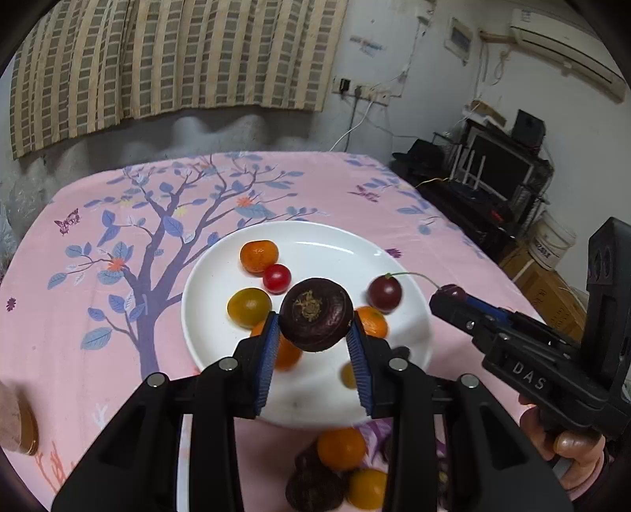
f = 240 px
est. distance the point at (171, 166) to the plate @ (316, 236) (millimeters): 387
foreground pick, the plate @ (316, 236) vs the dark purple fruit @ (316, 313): dark purple fruit
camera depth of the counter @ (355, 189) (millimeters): 513
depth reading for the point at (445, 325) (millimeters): 267
